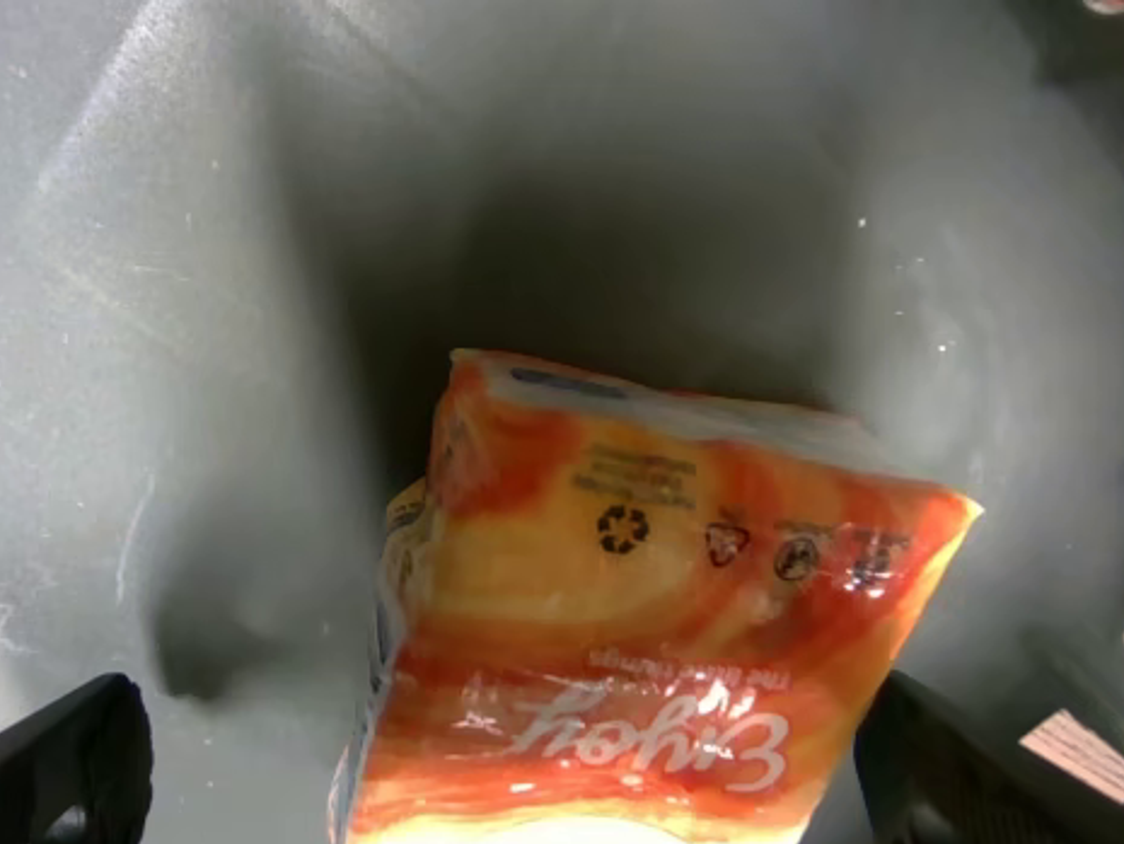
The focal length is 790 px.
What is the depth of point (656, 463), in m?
0.072
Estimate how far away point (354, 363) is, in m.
0.090
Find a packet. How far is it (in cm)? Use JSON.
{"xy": [665, 555], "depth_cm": 7.3}
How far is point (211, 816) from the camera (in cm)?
11.4
